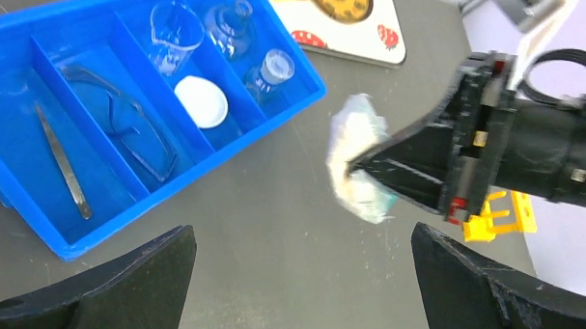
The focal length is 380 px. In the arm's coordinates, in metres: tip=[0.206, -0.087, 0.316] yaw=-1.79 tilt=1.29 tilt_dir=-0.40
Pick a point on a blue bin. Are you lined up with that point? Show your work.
Blue bin: at (96, 30)
Spot straight below the gripper: (150, 292)
Error right in the picture ≈ -0.102 m
Error up in the picture ≈ 0.256 m
Picture right, in the arm's axes = (cos(yaw), sin(yaw)) = (cos(-1.79), sin(-1.79)) = (-0.217, -0.976)
Picture up, in the arm's axes = (-sin(yaw), cos(yaw)) = (0.976, -0.217)
Move = error right * picture right + error up * picture up = -0.102 * (-0.217, -0.976) + 0.256 * (0.976, -0.217) = (0.272, 0.044) m
Goal = tip + move = (0.206, -0.087) + (0.272, 0.044) = (0.478, -0.043) m
Distance to move = sqrt(0.272^2 + 0.044^2) = 0.276 m
Lined up (within 0.02 m)? 0.276 >= 0.02, so no
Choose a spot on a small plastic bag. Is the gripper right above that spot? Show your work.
Small plastic bag: at (357, 128)
Spot straight below the gripper: (150, 292)
Error right in the picture ≈ 0.084 m
Error up in the picture ≈ 0.102 m
Picture right, in the arm's axes = (cos(yaw), sin(yaw)) = (cos(-1.79), sin(-1.79)) = (-0.217, -0.976)
Picture up, in the arm's axes = (-sin(yaw), cos(yaw)) = (0.976, -0.217)
Move = error right * picture right + error up * picture up = 0.084 * (-0.217, -0.976) + 0.102 * (0.976, -0.217) = (0.081, -0.104) m
Goal = tip + move = (0.206, -0.087) + (0.081, -0.104) = (0.287, -0.191) m
Distance to move = sqrt(0.081^2 + (-0.104)^2) = 0.132 m
Lined up (within 0.02 m)? 0.132 >= 0.02, so no
